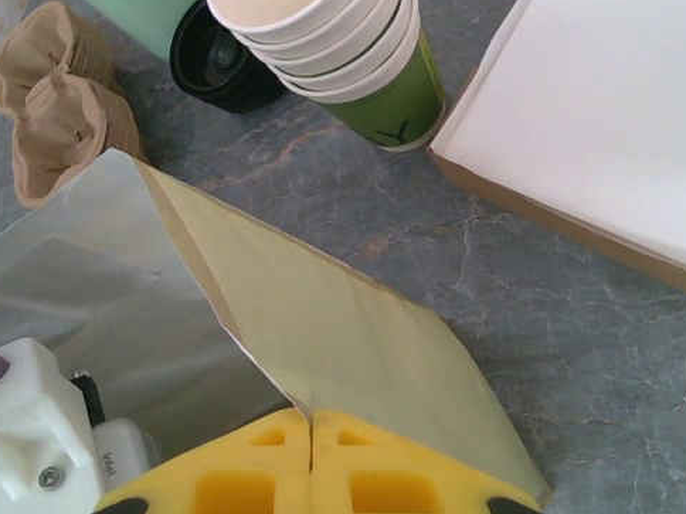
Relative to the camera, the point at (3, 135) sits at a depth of 610 millimeters.
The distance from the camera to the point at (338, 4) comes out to 233 millimeters.
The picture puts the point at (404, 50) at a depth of 284 millimeters.
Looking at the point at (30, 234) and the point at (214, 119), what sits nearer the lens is the point at (30, 234).
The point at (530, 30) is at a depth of 319 millimeters.
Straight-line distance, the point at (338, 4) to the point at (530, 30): 142 millimeters.
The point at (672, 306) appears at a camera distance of 301 millimeters.
